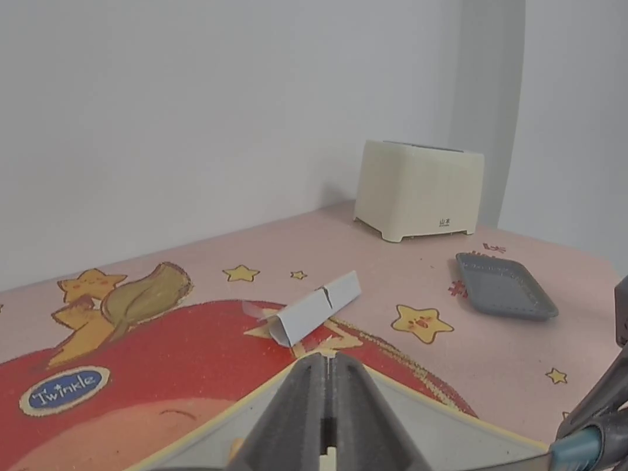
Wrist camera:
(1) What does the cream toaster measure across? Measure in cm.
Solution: About 15.1 cm
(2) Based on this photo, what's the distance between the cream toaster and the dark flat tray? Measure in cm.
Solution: About 22.8 cm
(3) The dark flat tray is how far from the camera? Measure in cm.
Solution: About 31.5 cm
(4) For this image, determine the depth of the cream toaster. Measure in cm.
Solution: About 48.7 cm
